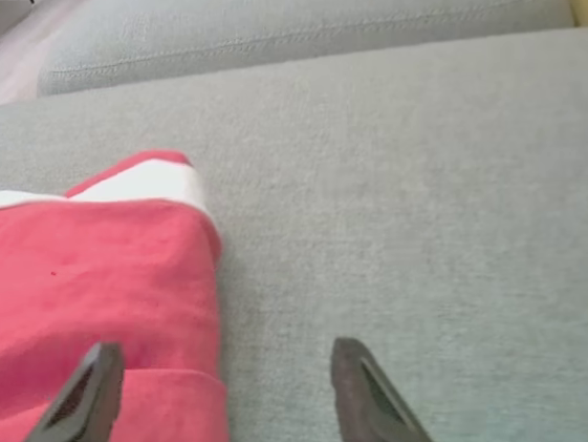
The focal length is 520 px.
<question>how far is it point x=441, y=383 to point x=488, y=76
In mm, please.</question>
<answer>197 mm</answer>
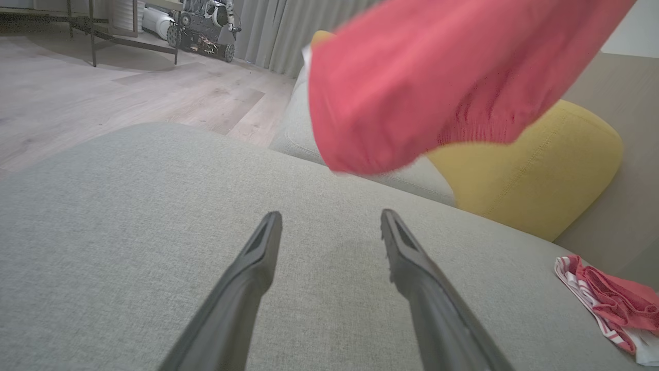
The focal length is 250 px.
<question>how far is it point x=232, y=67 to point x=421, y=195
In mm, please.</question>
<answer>2806 mm</answer>
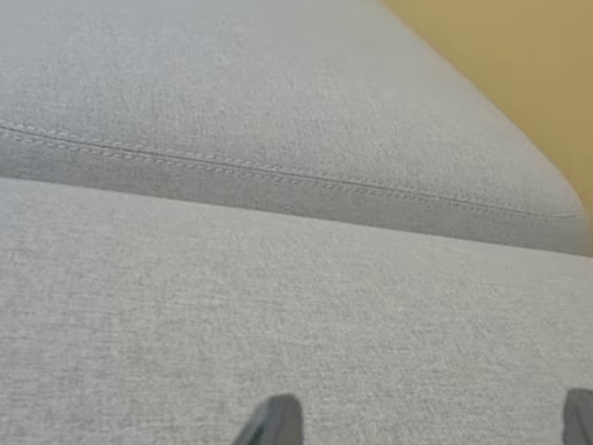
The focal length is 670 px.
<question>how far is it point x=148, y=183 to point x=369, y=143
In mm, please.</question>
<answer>174 mm</answer>
